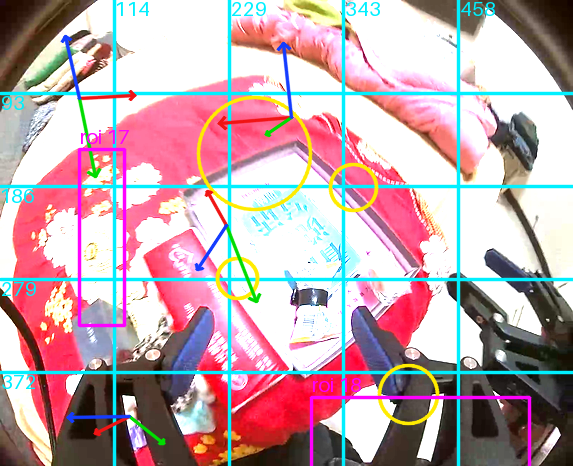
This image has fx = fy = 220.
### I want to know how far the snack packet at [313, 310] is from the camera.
9.5in

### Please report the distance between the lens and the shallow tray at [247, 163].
13.7in

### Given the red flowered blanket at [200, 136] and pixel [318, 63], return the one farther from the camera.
pixel [318, 63]

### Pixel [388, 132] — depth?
18.5in

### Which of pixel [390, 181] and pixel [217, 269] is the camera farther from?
pixel [390, 181]

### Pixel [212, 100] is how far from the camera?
16.9in

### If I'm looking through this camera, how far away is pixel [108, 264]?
10.6in

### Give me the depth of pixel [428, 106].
16.4in

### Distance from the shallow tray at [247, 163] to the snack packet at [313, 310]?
10.1in

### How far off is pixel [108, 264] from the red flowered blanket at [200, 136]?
12.1in

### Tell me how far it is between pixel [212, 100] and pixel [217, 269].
18.1in

